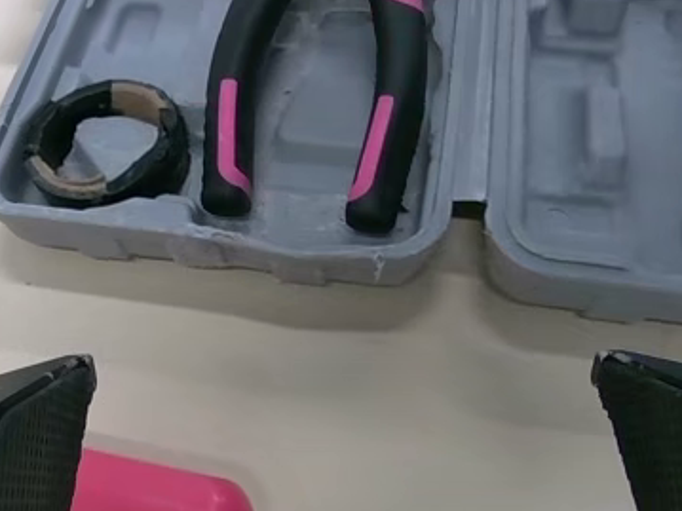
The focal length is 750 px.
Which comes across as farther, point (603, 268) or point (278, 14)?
point (278, 14)

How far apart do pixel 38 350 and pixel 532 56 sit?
158mm

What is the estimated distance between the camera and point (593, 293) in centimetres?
17.1

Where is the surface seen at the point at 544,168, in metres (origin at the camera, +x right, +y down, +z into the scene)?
(0.051, -0.022, 0.196)

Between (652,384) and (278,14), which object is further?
(278,14)

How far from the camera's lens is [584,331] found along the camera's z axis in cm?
18.2

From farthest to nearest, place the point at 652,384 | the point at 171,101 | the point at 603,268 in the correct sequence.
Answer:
the point at 171,101 → the point at 603,268 → the point at 652,384

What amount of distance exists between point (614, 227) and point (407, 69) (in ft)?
0.21

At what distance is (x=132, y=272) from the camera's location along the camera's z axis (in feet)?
0.65

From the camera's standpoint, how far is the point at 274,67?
22.6 cm

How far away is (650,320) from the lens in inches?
7.09

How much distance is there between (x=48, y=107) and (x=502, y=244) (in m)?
0.13

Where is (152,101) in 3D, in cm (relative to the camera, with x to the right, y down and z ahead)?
(-5.3, -4.2, 20.7)

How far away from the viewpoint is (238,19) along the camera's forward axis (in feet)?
0.66

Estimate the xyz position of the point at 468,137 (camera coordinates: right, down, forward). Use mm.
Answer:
(32, -29, 195)

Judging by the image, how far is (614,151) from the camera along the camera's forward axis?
20.1 centimetres

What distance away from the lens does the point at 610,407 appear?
0.332 ft

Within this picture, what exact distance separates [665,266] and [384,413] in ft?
0.25

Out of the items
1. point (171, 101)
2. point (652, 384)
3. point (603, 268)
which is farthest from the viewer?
point (171, 101)

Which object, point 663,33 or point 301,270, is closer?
point 301,270

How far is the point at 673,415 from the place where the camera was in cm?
8.5

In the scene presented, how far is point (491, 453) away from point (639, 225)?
0.229 ft

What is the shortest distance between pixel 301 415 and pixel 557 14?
0.463 ft
